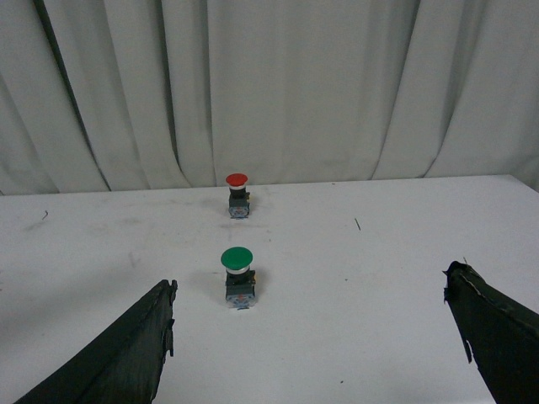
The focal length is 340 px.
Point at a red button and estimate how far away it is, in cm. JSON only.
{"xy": [234, 180], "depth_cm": 61.4}
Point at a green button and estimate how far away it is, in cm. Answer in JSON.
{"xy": [237, 258], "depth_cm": 41.9}
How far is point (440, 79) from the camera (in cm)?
61.7
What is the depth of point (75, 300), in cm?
47.6
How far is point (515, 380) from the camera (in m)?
0.076
